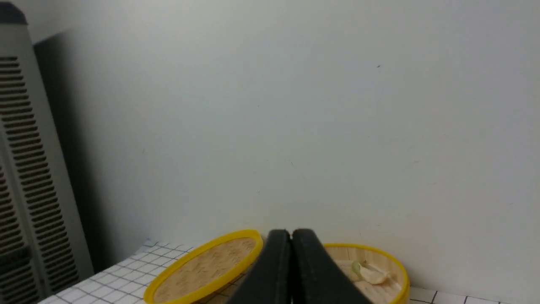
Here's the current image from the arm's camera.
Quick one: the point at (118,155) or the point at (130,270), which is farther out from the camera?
The point at (118,155)
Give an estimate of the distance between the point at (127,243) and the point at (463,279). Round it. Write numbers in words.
Eighty-eight centimetres
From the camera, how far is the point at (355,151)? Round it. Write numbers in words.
Sixty-four centimetres
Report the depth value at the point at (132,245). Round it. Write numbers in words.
One hundred eleven centimetres
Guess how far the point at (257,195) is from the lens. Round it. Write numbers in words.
Seventy-nine centimetres
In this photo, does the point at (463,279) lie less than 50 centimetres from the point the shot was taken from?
Nope
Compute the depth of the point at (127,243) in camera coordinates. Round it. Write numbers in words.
One hundred twelve centimetres
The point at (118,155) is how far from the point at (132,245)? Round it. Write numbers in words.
Twenty-seven centimetres
